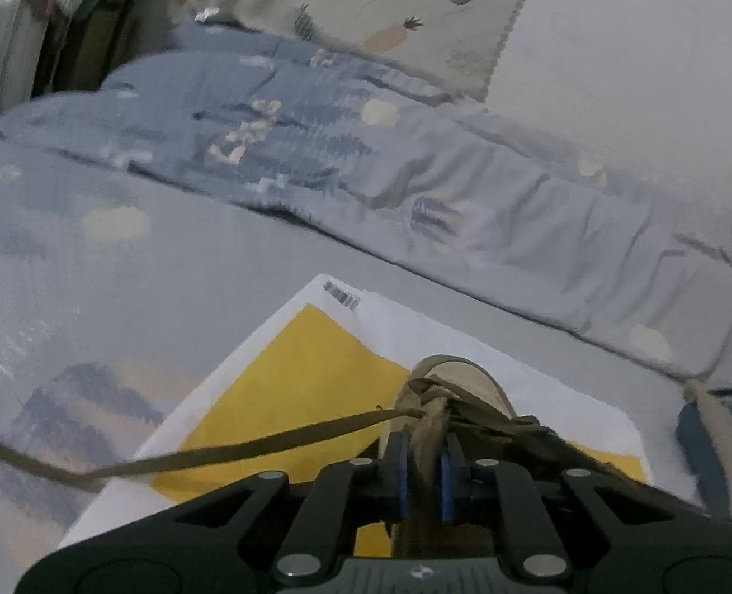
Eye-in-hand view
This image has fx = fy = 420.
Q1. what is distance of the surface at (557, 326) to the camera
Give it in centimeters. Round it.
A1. Roughly 56 centimeters from the viewpoint.

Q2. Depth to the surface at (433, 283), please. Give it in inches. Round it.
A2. That's 21 inches.

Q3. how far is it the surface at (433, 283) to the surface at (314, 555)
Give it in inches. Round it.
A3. roughly 19 inches

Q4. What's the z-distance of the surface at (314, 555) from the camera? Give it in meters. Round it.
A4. 0.06 meters or so.

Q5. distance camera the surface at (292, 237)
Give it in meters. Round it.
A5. It's 0.49 meters away.

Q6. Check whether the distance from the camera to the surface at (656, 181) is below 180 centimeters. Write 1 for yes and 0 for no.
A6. 1

